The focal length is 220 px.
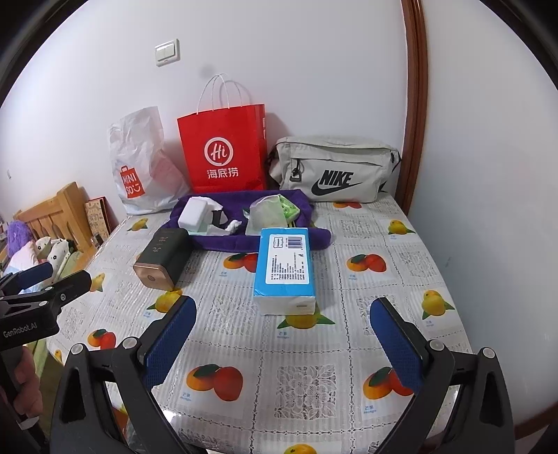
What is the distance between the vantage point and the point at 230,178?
58.6 cm

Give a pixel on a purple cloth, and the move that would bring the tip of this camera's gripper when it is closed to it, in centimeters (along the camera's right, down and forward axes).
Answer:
[244, 241], offset (-8.0, -2.9, 30.2)

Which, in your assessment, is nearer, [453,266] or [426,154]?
[453,266]

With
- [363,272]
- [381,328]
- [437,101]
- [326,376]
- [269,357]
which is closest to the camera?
[381,328]

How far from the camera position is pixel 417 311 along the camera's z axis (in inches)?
11.98

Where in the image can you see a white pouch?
[193,211]

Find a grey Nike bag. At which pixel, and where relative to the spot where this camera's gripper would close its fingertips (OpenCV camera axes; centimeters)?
(331, 171), offset (12.8, -21.3, 41.8)

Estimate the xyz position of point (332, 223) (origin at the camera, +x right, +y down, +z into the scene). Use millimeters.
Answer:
(120, -34, 520)

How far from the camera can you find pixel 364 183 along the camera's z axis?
55.7 centimetres

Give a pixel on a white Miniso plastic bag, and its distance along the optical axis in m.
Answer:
(140,168), 0.475 m

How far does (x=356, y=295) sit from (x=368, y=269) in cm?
6.9

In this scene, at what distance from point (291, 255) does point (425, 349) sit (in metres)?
0.291

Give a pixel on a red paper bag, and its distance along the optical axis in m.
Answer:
[225, 150], 0.536 m

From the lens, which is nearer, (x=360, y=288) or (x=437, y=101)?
(x=360, y=288)

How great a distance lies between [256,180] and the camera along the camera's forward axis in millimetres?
590

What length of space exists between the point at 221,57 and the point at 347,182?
1.796ft

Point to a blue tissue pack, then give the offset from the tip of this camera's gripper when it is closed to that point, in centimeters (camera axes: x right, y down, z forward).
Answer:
(285, 269), offset (0.2, 1.2, 19.8)

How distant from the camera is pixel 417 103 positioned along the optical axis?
49.7cm

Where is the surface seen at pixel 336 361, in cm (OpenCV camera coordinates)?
(7.4, 17.1, 25.7)

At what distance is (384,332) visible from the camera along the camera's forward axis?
0.091 meters

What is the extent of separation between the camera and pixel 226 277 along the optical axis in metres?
0.395

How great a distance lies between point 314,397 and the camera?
0.712 ft

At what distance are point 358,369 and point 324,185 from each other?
455 mm
